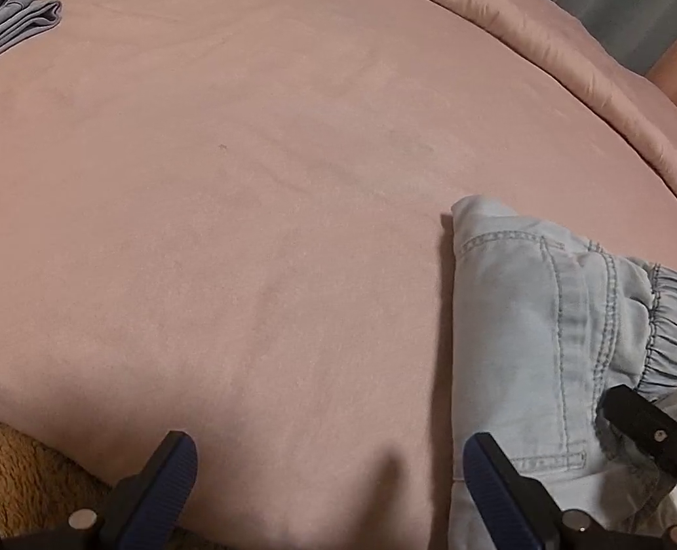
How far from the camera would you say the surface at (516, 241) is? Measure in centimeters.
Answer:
Roughly 17.0 centimeters.
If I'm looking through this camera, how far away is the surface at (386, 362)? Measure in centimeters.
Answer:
Roughly 15.7 centimeters.
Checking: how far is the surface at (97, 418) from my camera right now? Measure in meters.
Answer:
Roughly 0.108 meters.
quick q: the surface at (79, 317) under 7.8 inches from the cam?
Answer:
Yes.
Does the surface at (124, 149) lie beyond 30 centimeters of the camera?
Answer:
No.
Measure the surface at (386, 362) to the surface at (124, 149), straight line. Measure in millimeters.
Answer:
Roughly 157 millimeters.
